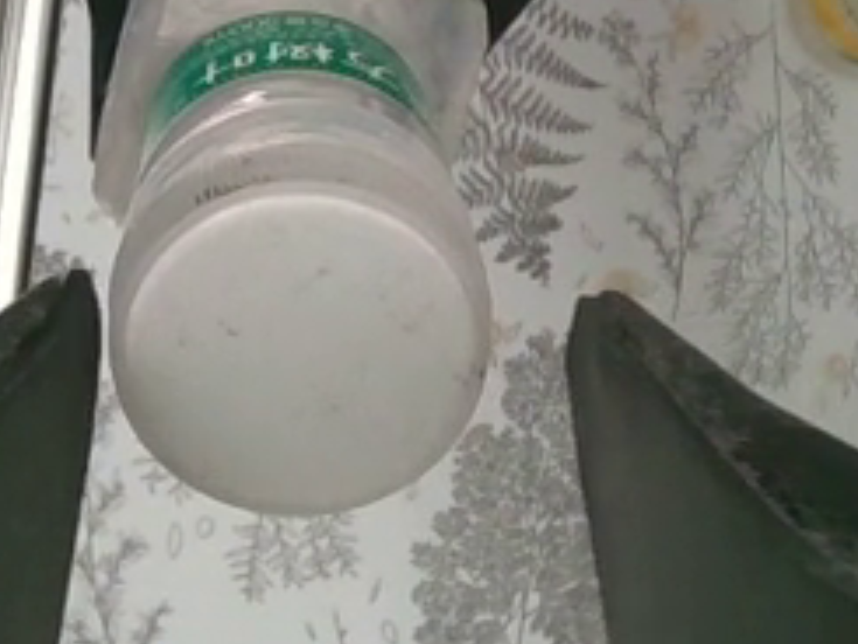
From this photo, how wide is the white bottle cap @ (295, 337)?
Answer:
3.9 cm
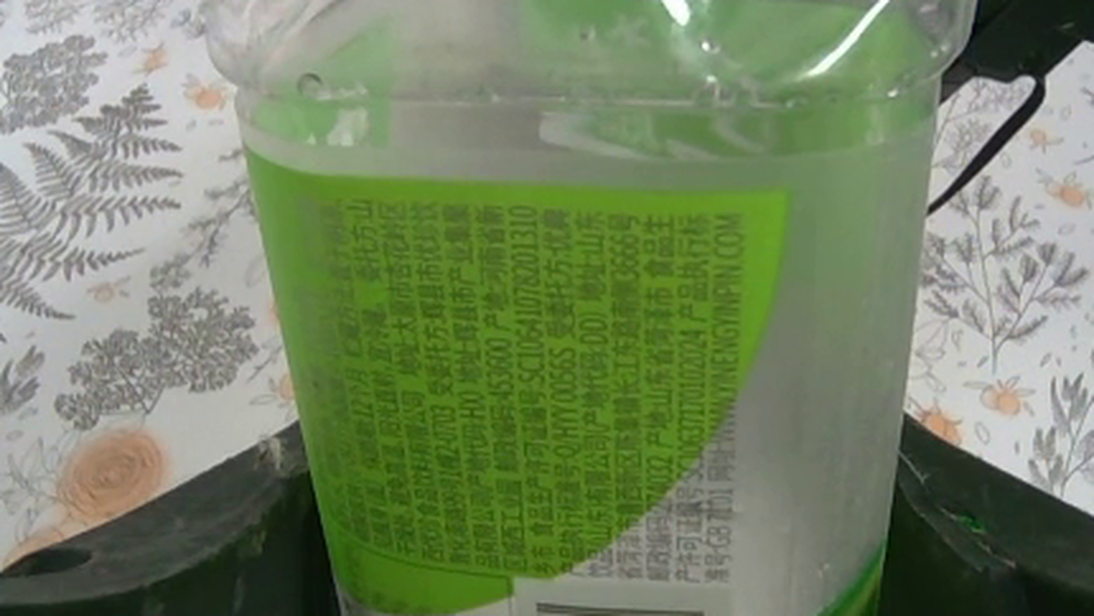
From this photo, how wide is the green label @ (522, 355)?
Answer:
3.4 cm
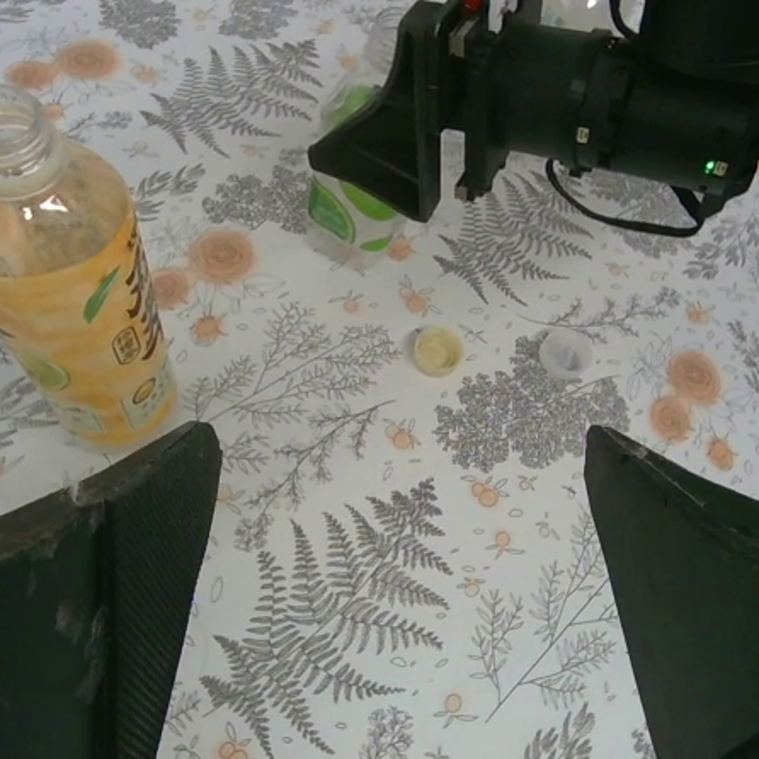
From this photo, how wide is the yellow cap @ (439, 349)?
Answer:
3.0 cm
